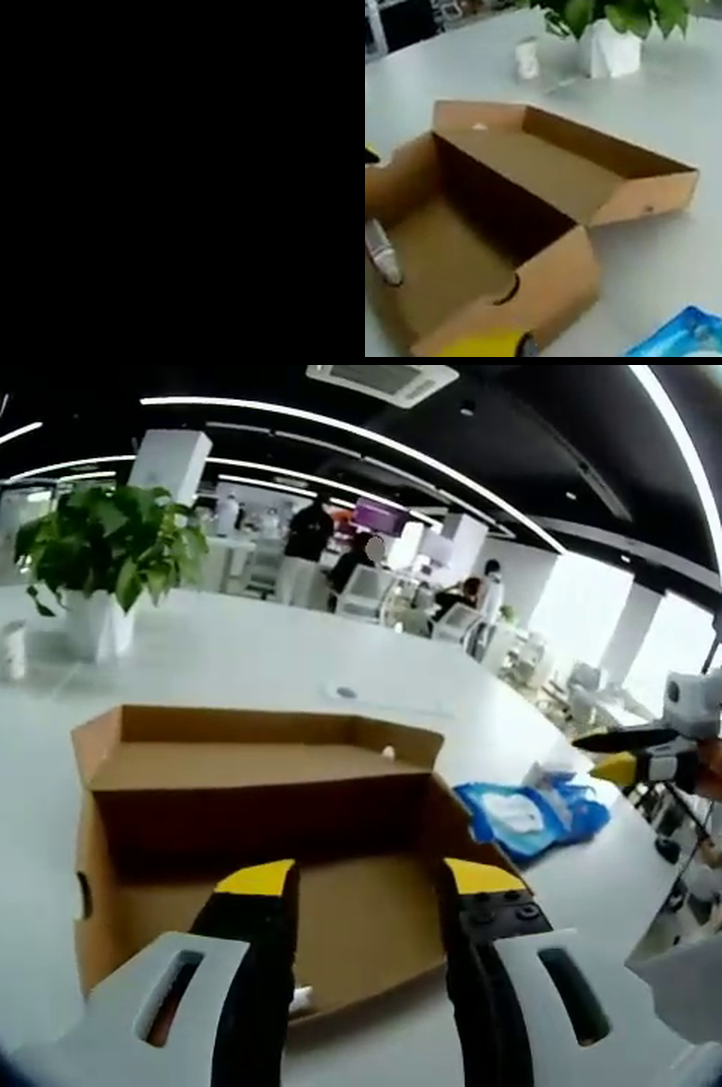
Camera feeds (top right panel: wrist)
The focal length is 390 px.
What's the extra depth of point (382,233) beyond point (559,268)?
~152 mm
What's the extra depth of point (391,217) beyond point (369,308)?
~103 mm
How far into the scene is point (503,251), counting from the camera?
~400 mm
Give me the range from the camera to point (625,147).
~432 mm
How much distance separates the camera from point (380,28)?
~1959 mm
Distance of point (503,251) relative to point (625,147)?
~179 mm
